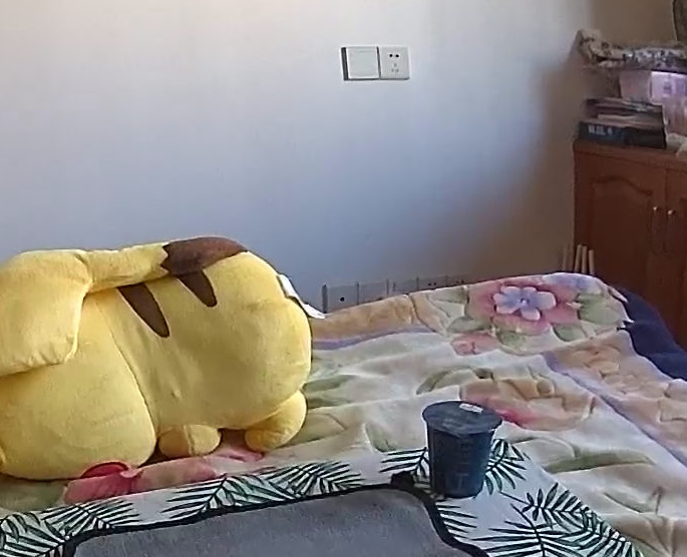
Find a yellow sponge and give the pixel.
There isn't a yellow sponge in this view.

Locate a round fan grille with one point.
This photo doesn't show any round fan grille.

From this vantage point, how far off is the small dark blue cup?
approx. 0.61 m

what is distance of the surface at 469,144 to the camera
approx. 1.93 m

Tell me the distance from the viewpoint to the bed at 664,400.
approx. 0.87 m

